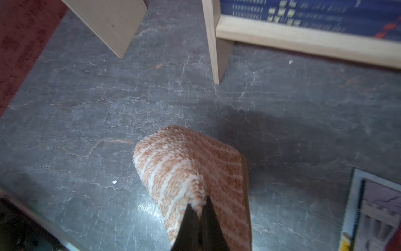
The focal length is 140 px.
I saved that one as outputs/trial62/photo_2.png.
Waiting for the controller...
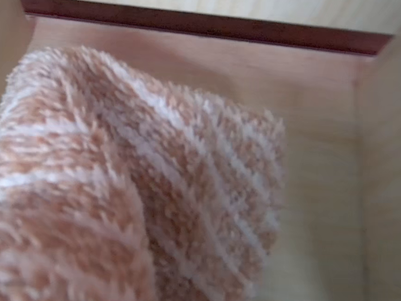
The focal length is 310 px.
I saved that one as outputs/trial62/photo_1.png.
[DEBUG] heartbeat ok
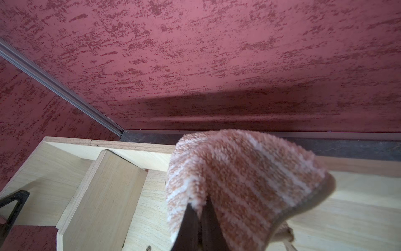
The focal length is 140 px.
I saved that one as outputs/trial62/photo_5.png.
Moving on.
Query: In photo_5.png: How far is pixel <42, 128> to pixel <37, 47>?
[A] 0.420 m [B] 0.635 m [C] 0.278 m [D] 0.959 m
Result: C
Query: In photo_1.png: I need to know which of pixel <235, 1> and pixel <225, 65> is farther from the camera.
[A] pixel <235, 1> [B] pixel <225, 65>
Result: B
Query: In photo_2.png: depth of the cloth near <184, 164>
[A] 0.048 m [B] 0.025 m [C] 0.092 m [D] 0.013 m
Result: C
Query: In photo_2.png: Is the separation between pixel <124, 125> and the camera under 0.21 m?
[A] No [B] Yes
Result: A
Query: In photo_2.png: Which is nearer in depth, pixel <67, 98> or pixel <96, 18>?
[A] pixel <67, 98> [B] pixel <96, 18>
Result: B
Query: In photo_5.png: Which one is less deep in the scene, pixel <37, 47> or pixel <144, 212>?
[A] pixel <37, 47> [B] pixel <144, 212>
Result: B
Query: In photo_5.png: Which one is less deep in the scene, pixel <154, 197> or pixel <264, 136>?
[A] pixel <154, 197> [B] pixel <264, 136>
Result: B
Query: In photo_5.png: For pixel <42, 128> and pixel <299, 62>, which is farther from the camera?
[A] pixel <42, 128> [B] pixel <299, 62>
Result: A
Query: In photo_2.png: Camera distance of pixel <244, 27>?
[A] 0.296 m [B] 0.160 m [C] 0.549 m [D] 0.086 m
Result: B
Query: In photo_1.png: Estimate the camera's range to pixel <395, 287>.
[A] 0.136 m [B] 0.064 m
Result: A
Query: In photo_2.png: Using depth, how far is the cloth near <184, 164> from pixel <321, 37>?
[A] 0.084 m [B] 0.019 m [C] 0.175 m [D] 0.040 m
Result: C
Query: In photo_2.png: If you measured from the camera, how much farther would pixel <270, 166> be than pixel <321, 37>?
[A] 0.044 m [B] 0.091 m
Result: B
